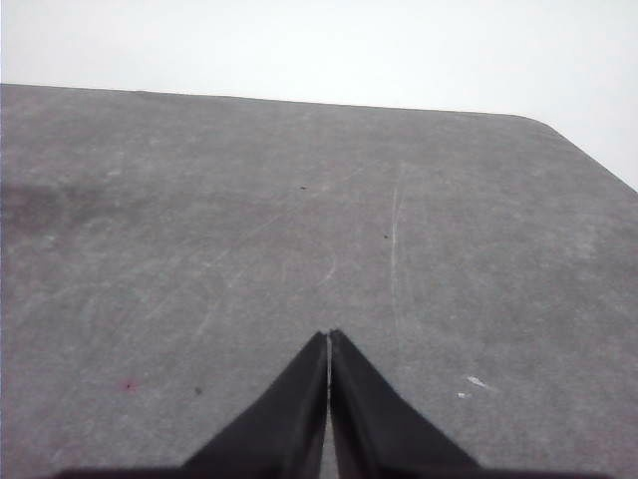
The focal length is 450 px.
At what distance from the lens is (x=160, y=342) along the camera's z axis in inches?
10.60

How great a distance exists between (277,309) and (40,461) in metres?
0.148

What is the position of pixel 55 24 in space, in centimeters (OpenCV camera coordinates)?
(-38.0, -29.8, 63.0)

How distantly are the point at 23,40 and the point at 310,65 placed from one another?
0.409 m

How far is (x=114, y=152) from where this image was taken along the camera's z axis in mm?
489

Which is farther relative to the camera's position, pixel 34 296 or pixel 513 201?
pixel 513 201

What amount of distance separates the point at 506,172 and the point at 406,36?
0.263 metres

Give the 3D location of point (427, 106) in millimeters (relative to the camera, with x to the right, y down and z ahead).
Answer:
(155, -206, 706)

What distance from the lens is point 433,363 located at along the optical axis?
273 mm

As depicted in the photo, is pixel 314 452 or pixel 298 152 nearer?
pixel 314 452

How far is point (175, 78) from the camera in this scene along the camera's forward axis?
675 millimetres

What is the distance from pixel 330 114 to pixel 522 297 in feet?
1.377

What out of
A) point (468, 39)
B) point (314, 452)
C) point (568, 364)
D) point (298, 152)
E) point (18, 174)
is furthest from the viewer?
point (468, 39)

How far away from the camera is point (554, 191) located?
0.494 m

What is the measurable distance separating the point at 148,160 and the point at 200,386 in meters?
0.308

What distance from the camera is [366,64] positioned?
67.0 cm

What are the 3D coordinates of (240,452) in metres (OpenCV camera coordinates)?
(-0.014, 0.033, 0.071)

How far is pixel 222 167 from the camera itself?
47.9cm

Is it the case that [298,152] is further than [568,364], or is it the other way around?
[298,152]

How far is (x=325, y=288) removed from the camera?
324 mm

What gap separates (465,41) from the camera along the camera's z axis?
0.654 metres

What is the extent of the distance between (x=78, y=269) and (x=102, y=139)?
251 millimetres

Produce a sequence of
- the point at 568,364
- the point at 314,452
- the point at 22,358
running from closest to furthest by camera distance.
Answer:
the point at 314,452 → the point at 22,358 → the point at 568,364
